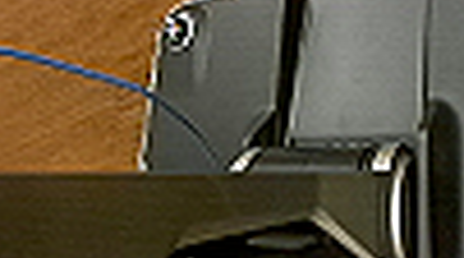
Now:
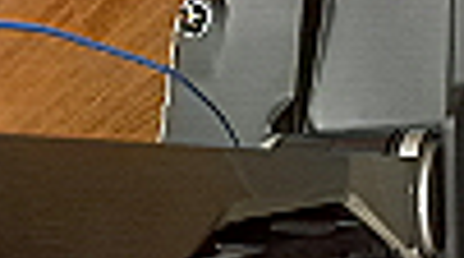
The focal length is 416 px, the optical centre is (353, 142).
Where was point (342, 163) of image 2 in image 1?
[310, 181]
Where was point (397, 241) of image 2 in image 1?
[368, 256]
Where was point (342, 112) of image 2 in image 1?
[322, 125]
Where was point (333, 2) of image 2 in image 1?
[313, 16]
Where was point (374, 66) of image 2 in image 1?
[353, 79]
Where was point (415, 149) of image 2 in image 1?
[388, 163]
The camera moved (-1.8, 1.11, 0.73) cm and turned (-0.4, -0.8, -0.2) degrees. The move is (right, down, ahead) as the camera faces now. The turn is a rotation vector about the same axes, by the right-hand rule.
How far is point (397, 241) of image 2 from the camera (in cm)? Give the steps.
Same point in image 1: (368, 256)
Lens distortion: small
With the camera's turn undone = (368, 256) rotated by (0.4, 0.8, 0.2) degrees = (373, 253)
Shift in x = 373 - 397 = -24 px
Pixels from centre = 373 - 353 = 20 px
Depth = (focal length · move right - pixels from centre · move ahead) / shift = (416 · (-1.8) - 20 · 0.73) / (-24) = (-748.8 - 14.6) / (-24) = -763.4 / (-24) = 31.8 cm
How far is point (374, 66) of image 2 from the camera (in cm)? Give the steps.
Same point in image 1: (353, 79)
Lens distortion: small
With the camera's turn undone = (353, 79) rotated by (0.4, 0.8, 0.2) degrees = (359, 76)
Shift in x = 359 - 374 = -15 px
Pixels from centre = 359 - 353 = 6 px
Depth = (focal length · move right - pixels from centre · move ahead) / shift = (416 · (-1.8) - 6 · 0.73) / (-15) = (-748.8 - 4.38) / (-15) = -753.18 / (-15) = 50.2 cm
